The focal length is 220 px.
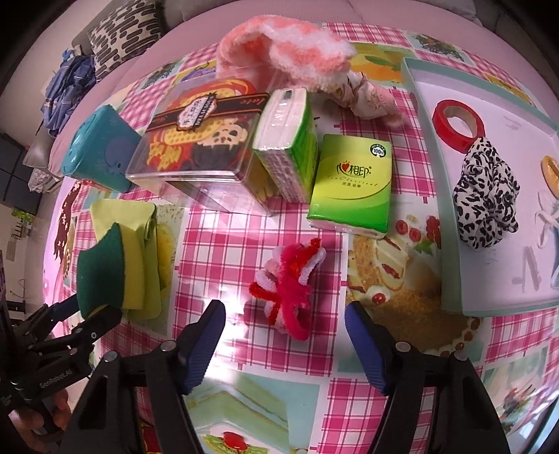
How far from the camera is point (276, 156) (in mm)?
95

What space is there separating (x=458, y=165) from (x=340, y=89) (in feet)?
0.36

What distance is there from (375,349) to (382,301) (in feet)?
0.20

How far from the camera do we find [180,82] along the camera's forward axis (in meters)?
0.13

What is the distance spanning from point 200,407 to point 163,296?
9.9 cm

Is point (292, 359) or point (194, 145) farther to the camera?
point (292, 359)

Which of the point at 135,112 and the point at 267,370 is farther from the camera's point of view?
the point at 135,112

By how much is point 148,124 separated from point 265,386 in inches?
13.10

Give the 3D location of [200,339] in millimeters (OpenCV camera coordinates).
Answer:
(-34, 38, 77)

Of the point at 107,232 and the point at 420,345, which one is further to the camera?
the point at 107,232

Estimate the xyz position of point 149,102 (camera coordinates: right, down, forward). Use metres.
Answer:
(-0.213, -0.228, 0.234)

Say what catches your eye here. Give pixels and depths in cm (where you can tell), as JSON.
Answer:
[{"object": "tray", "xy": [430, 147], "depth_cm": 12.1}, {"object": "spotted cloth", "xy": [486, 196]}]

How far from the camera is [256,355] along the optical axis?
0.13 metres

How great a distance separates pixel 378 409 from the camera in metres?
0.10

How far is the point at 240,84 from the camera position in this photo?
109 millimetres

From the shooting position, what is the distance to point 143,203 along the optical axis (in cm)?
18.3

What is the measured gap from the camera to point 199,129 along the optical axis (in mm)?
105

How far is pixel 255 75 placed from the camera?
11.0 cm
